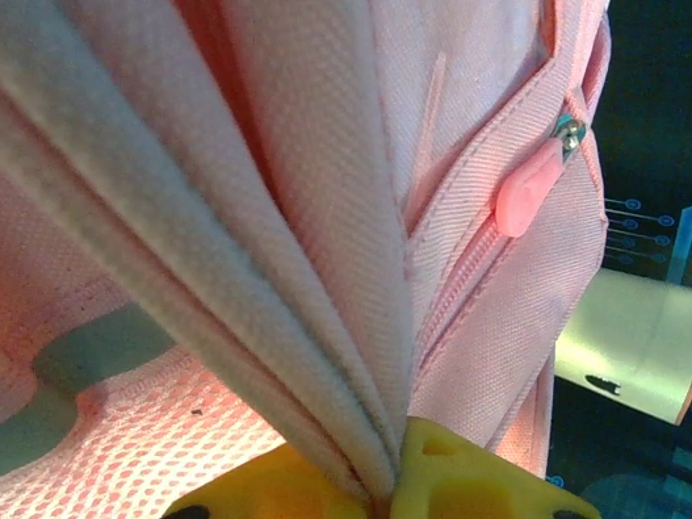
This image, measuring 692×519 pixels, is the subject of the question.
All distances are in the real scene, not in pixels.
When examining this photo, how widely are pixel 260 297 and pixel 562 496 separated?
0.153 feet

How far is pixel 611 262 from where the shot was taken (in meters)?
0.702

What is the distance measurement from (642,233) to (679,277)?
3.60 inches

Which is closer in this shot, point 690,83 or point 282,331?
point 282,331

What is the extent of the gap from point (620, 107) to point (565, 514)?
21.83 inches

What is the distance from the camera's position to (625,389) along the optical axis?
55.2 cm

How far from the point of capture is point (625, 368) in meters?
0.535

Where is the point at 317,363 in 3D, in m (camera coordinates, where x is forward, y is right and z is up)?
(0.069, -0.004, -0.014)

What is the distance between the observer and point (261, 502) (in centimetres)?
6.6

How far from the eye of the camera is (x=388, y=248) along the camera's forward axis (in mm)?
83

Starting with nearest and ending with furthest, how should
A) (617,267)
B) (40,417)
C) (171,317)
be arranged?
(171,317), (40,417), (617,267)

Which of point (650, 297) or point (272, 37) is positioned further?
point (650, 297)

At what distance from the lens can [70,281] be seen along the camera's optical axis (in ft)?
0.269

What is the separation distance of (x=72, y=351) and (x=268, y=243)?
0.045 m

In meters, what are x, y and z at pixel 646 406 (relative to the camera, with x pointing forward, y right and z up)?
(0.549, 0.336, -0.165)

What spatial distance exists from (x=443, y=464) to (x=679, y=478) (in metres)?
0.791

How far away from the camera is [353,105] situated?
0.245ft

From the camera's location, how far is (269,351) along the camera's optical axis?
66mm

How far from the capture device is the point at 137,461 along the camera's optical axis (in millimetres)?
97

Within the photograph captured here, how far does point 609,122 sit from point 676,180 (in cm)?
10.3

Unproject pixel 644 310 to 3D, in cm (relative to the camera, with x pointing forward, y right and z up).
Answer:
(55.0, 33.3, -5.7)

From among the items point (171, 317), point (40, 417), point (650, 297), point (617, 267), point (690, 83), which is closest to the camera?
point (171, 317)
